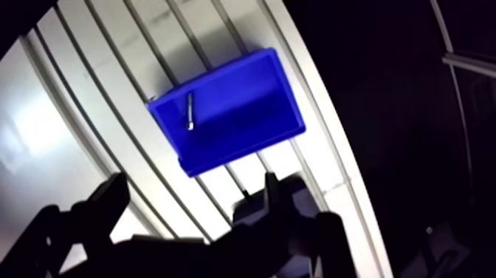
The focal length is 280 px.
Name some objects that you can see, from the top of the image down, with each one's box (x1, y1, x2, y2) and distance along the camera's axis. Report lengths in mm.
blue plastic bin: [148, 49, 306, 177]; 374 mm
small metal rod: [187, 93, 194, 131]; 374 mm

